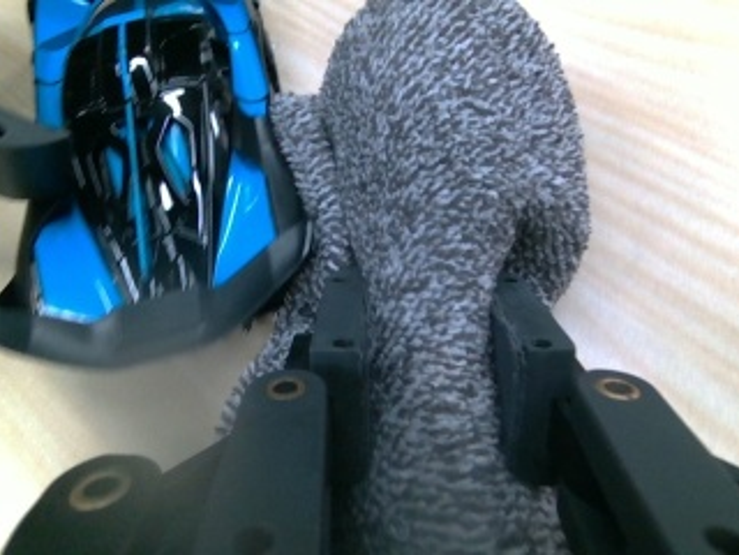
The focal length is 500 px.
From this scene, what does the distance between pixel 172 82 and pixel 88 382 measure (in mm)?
79

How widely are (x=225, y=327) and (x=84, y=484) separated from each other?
0.044 meters

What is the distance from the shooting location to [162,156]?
0.374 feet

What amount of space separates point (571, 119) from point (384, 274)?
48 millimetres

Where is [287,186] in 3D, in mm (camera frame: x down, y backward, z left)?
(-19, -103, 17)

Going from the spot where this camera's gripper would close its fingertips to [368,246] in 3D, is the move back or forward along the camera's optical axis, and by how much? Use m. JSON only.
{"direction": "back", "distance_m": 0.030}

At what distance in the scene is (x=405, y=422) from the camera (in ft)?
0.215

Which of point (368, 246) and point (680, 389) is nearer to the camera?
point (368, 246)

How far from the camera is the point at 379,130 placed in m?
0.085

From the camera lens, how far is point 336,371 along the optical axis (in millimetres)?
62

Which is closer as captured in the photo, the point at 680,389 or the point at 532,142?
the point at 532,142

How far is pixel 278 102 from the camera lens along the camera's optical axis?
121mm

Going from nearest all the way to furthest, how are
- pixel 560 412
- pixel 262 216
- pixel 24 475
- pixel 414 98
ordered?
pixel 560 412 < pixel 414 98 < pixel 262 216 < pixel 24 475

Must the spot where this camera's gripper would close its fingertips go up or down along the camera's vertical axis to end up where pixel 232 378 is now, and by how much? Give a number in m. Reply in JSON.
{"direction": "down", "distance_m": 0.019}

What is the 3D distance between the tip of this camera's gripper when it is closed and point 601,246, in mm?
56

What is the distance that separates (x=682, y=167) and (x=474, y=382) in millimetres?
110

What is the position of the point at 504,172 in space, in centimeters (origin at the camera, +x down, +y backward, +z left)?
(-1.7, -8.0, -2.2)

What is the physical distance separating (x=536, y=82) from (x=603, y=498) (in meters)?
0.070

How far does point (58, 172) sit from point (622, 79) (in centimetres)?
15.3

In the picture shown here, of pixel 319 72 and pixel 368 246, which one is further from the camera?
pixel 319 72

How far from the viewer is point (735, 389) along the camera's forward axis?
114 millimetres

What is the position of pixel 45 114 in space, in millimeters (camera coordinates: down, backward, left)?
(-43, -132, 85)

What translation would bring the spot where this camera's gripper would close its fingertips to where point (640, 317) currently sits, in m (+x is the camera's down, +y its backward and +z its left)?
(0.004, -0.011, -0.057)

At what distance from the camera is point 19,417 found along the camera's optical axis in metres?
0.129

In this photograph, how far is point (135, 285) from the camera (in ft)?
0.337

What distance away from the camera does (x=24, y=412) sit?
0.426 feet

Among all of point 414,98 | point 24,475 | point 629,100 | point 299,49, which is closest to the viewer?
point 414,98
